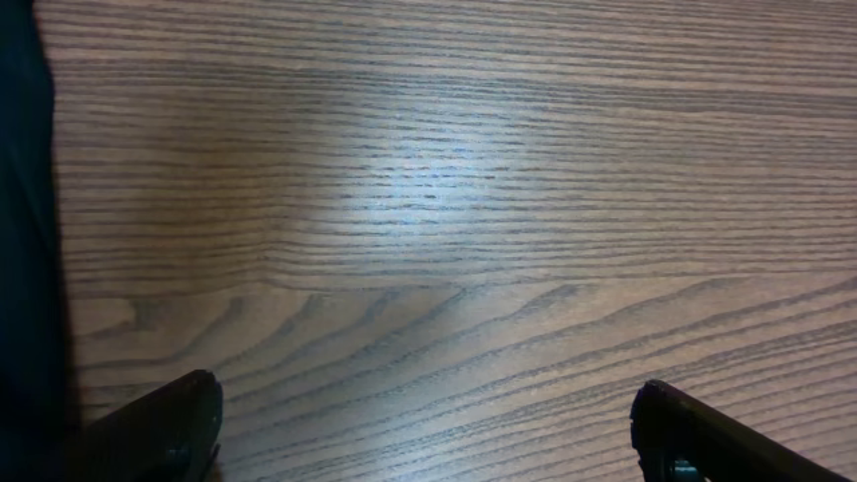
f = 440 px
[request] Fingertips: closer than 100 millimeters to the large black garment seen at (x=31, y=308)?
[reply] no
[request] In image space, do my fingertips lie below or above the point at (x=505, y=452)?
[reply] above
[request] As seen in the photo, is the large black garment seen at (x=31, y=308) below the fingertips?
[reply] no
